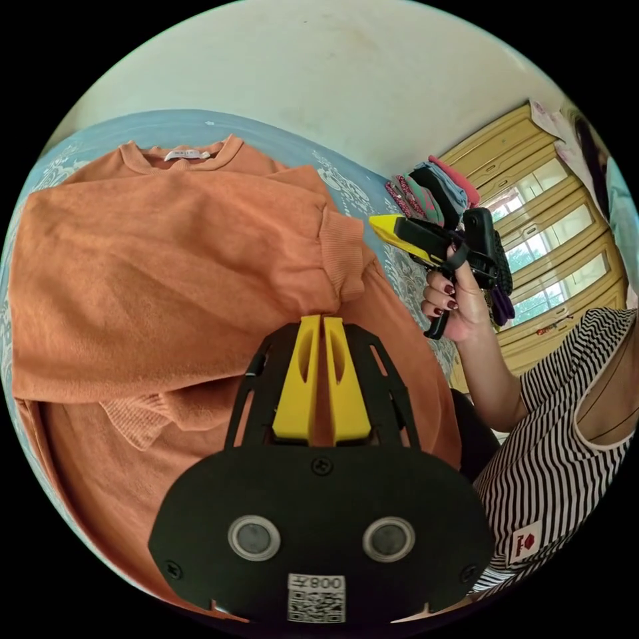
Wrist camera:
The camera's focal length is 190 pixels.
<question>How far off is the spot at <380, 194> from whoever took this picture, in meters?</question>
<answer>1.044 m.</answer>
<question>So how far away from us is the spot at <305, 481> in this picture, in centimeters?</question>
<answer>4.3 cm.</answer>
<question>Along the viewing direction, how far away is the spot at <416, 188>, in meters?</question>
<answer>1.106 m.</answer>
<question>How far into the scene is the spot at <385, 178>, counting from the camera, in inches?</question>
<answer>55.7 in.</answer>
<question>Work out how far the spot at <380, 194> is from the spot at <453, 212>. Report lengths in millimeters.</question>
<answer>609 mm.</answer>
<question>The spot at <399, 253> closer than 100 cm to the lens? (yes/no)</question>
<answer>Yes.</answer>
